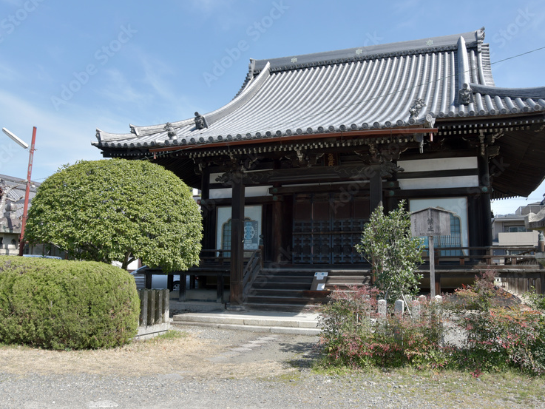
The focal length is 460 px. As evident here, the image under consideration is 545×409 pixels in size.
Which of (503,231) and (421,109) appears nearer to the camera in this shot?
(421,109)

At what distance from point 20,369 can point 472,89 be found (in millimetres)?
12446

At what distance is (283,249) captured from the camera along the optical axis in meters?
15.2

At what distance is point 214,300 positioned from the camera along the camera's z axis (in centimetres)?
1498

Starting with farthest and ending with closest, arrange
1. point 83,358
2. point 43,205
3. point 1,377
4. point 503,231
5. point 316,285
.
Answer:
point 503,231 → point 316,285 → point 43,205 → point 83,358 → point 1,377

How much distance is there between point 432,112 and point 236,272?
662 cm

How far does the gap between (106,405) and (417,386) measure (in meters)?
3.74

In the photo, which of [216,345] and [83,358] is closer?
[83,358]

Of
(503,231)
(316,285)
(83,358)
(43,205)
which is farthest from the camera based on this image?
(503,231)

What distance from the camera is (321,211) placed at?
1497 cm

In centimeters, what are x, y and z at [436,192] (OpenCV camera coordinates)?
(473, -34, 1309)

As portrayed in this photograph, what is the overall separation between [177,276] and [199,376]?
52.8ft

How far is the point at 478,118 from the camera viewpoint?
35.8 ft

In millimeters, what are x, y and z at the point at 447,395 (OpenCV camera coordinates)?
(2104, 2296, 5532)

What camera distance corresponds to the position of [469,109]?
1129cm

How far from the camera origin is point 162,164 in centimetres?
1546

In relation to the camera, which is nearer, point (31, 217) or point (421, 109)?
point (31, 217)

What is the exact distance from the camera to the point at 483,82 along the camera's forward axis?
586 inches

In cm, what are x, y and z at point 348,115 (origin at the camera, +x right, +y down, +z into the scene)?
(223, -261, 1328)

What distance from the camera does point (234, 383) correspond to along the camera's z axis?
6248mm

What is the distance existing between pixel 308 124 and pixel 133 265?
34568 millimetres

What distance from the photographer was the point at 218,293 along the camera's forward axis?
47.4 feet

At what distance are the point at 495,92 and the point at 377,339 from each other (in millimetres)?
8558
